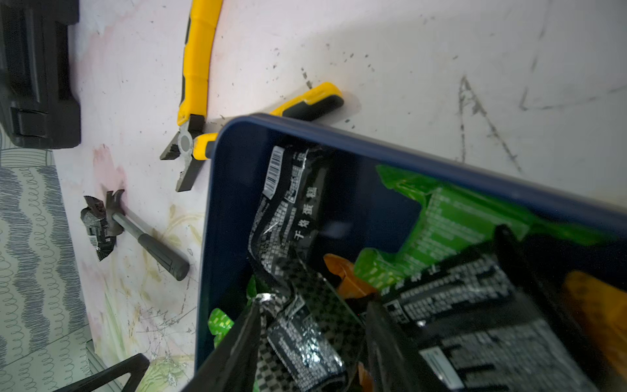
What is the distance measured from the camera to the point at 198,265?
0.736 ft

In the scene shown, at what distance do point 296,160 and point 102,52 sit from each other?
31.7 cm

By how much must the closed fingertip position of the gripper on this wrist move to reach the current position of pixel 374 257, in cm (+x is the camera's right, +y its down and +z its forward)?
(3.0, -2.2, 0.9)

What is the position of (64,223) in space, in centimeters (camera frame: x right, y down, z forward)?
(-53.1, 6.3, 47.5)

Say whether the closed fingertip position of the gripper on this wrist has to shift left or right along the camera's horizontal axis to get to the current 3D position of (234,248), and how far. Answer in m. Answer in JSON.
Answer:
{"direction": "left", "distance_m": 0.045}

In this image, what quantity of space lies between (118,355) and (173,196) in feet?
1.31

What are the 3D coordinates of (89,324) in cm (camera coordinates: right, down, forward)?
(-48.5, 27.0, 48.1)

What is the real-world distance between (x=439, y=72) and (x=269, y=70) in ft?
0.33

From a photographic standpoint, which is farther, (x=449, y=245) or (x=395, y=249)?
(x=395, y=249)

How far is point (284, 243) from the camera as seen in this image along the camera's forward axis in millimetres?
113

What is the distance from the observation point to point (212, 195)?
10.1 cm

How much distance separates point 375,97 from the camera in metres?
0.11

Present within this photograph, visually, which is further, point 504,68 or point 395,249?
point 395,249

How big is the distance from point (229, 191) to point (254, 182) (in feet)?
0.06

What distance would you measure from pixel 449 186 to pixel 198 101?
17.7 centimetres

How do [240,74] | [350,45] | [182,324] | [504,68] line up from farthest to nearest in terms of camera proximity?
[182,324]
[240,74]
[350,45]
[504,68]

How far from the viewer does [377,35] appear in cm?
10.9

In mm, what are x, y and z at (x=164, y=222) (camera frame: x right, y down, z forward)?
(-163, 32, 246)

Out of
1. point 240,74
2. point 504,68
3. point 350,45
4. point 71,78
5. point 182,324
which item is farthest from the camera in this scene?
point 71,78

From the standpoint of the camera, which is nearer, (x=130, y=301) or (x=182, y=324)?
(x=182, y=324)

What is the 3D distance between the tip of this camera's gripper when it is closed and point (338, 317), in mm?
12

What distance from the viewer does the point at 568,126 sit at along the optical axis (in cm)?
8.1

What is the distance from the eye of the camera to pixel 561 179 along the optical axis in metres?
0.08

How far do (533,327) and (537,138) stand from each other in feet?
0.21

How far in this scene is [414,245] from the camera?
0.10 metres

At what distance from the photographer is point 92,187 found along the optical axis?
344 mm

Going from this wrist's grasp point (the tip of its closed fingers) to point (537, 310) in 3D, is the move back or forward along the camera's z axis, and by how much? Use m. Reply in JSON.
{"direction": "back", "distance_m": 0.030}
